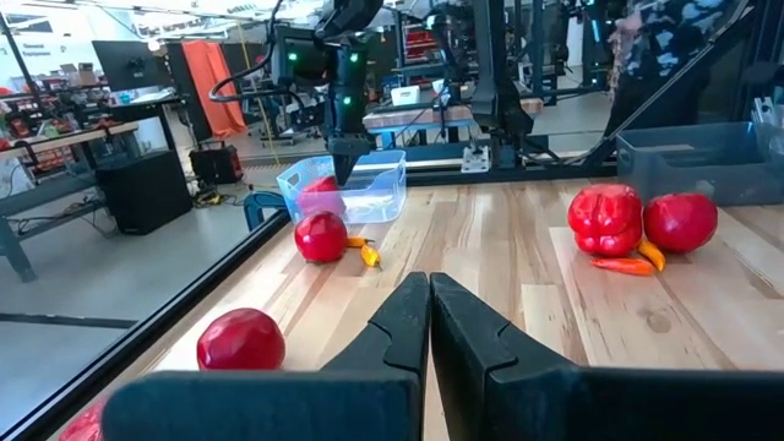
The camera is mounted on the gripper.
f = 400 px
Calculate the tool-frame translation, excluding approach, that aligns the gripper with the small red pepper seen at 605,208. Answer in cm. 21.1 centimetres right / 7.1 centimetres down.
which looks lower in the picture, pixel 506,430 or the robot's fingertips Pixel 506,430.
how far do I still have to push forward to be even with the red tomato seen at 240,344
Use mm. 155 millimetres.
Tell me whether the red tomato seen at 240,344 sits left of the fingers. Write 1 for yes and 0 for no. 1
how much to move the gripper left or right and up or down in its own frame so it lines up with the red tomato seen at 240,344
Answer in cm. 12.8 centimetres left / 13.4 centimetres down.
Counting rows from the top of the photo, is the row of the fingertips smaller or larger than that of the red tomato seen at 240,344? Smaller.
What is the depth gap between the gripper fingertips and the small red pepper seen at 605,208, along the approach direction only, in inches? 11.8 inches.
